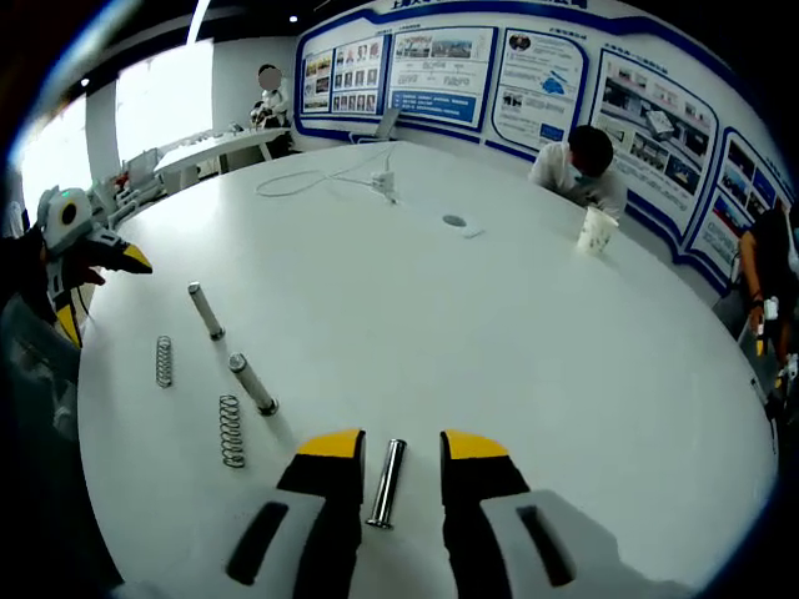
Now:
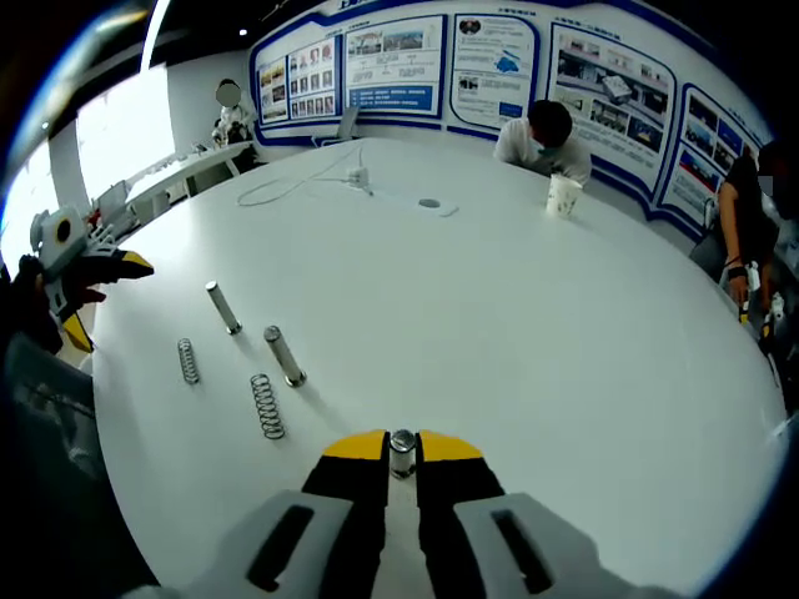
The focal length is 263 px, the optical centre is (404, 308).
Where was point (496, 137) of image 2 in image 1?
[533, 159]
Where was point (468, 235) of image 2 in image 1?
[490, 263]
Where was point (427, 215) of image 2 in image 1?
[450, 232]
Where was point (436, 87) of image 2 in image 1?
[479, 100]
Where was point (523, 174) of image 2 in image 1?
[557, 201]
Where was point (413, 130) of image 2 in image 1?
[452, 140]
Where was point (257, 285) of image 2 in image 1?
[251, 288]
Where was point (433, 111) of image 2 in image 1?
[474, 124]
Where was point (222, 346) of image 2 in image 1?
[202, 351]
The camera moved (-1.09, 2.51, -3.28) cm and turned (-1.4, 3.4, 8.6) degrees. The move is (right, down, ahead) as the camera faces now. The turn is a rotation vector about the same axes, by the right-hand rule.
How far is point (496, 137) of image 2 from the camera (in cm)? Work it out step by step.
In image 1: (533, 159)
Lens distortion: too large to triangulate
Depth by eye ≈ 167.2 cm
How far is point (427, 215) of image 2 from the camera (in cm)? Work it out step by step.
In image 1: (450, 232)
Lens distortion: small
Corrected for the turn = (450, 232) rotated by (1.4, -3.4, -8.6) degrees = (422, 221)
Disparity in y = 221 − 215 = 6 px, too small to triangulate
Depth by eye ≈ 40.4 cm
